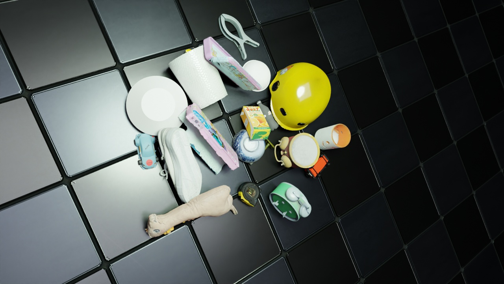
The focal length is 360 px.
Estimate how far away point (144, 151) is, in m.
1.035
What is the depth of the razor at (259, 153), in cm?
120.9
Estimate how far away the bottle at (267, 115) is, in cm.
122.5
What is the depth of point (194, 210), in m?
1.030
